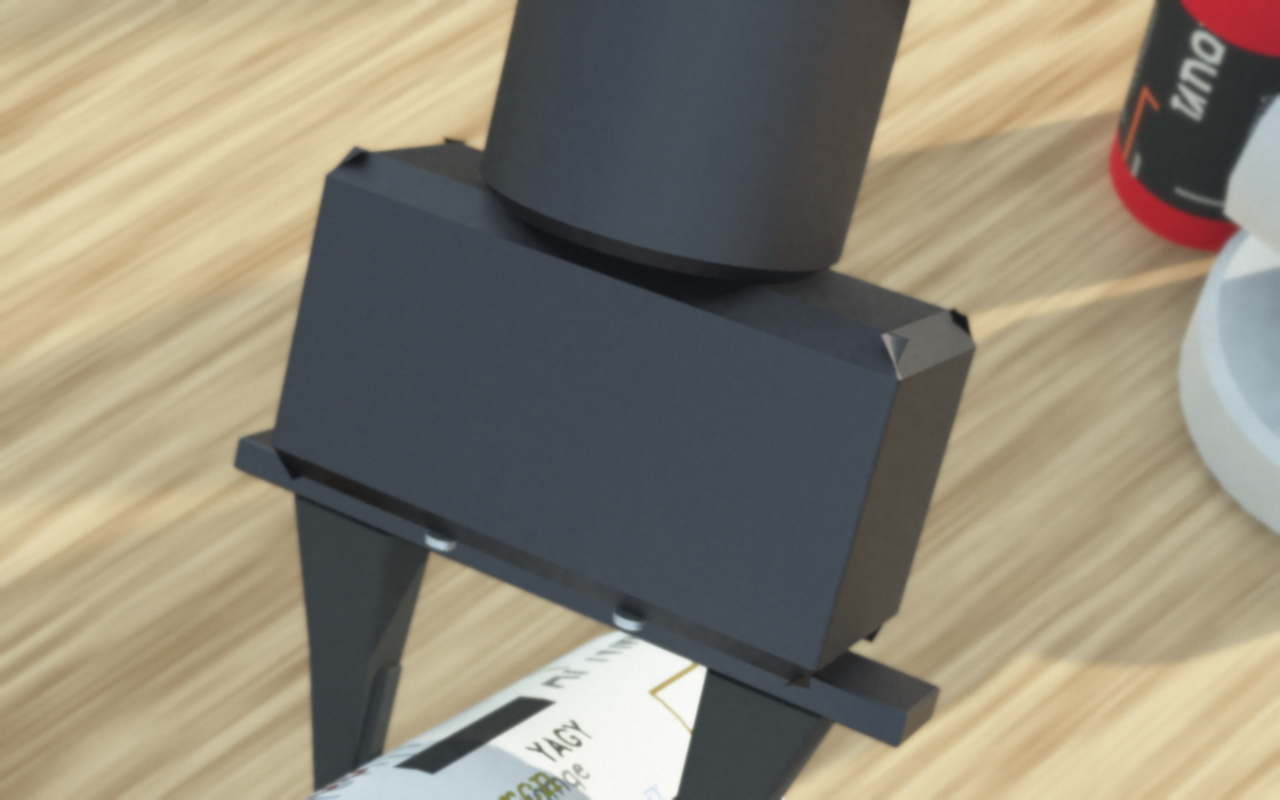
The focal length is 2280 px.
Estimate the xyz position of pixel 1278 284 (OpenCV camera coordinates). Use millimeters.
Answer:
(176, -32, 630)

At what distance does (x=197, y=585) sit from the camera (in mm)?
617

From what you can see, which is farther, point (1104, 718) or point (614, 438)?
point (1104, 718)

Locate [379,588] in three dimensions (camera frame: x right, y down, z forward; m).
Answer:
(-0.042, 0.031, 0.372)

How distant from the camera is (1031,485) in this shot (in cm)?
63.6

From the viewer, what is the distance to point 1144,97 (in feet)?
2.138

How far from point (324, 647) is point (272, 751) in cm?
22.2

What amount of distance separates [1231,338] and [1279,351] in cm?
1.3

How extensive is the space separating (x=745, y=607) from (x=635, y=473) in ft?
0.083

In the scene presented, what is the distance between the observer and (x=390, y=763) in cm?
35.7

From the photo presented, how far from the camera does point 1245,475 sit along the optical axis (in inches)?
24.36

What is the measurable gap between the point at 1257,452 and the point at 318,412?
329 mm

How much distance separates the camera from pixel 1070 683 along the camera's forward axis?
60.4 cm

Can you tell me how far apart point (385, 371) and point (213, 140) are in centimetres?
36.5

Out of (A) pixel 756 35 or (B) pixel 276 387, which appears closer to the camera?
(A) pixel 756 35

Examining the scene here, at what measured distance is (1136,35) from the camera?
722 mm

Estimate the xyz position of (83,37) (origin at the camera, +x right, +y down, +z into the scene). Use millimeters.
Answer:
(-175, -114, 718)

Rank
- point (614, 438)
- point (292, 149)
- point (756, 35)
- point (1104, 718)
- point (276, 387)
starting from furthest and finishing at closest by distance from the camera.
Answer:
point (292, 149) → point (276, 387) → point (1104, 718) → point (614, 438) → point (756, 35)

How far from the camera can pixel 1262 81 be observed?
61.2cm

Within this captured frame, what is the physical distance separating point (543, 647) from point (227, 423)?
0.114 meters

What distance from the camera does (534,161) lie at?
325 millimetres

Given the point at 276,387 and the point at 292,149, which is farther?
the point at 292,149

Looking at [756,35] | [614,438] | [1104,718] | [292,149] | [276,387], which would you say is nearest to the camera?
[756,35]
